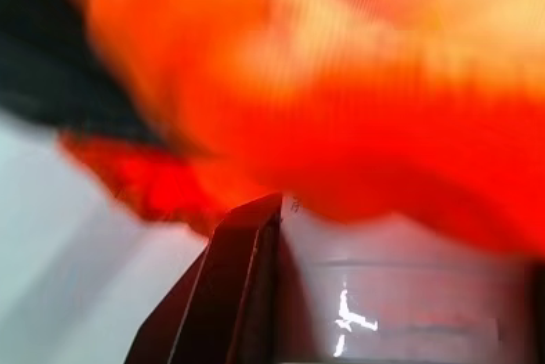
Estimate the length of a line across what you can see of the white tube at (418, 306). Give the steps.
Physical span ≈ 3.5 cm
Opposite edges: (281, 281), (532, 327)
Apparent span = √((532 - 281)² + (327 - 281)²) = 255 px
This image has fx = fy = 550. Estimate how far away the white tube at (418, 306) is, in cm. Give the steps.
Depth = focal length · physical span / apparent span = 550 · 3.5 / 255 = 7.5 cm
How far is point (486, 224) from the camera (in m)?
0.071
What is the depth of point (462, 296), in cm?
7.1
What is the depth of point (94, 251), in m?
0.128
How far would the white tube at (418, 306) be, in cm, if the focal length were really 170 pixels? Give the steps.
Depth = focal length · physical span / apparent span = 170 · 3.5 / 255 = 2.3 cm
